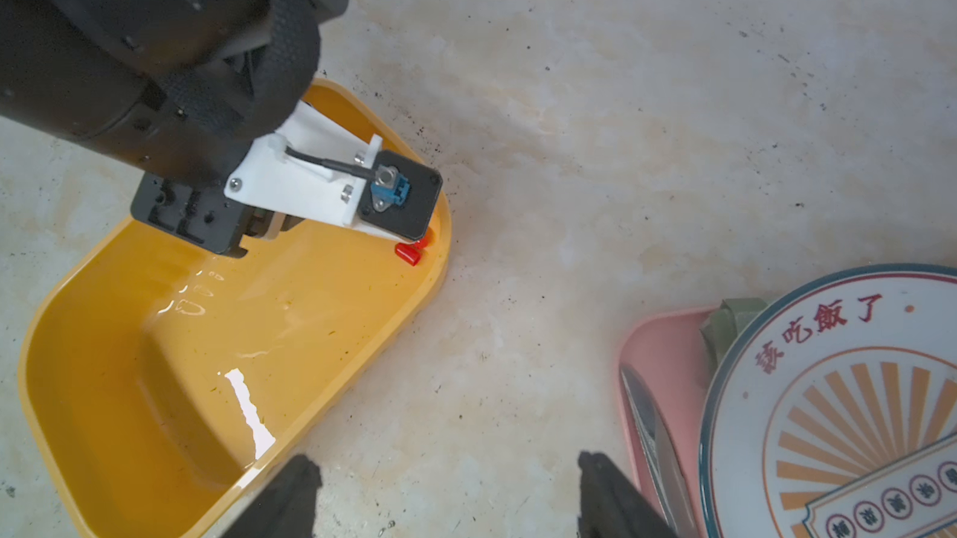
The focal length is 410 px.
The pink tray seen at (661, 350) is located 189 millimetres from the end effector's fingertips.
Measured at the fingertips, my distance to the round printed plate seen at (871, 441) is 240 millimetres.
